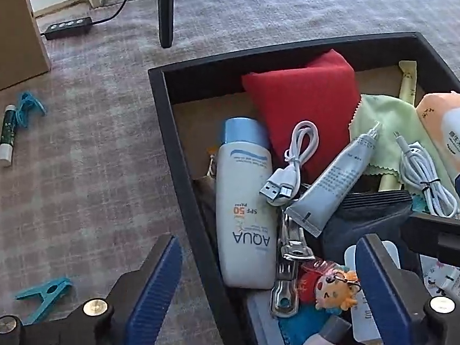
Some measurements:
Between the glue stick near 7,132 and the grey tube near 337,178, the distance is 32cm.
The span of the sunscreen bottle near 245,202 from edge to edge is 4cm.
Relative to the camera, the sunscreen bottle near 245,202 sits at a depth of 23cm.
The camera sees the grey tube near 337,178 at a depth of 23cm.
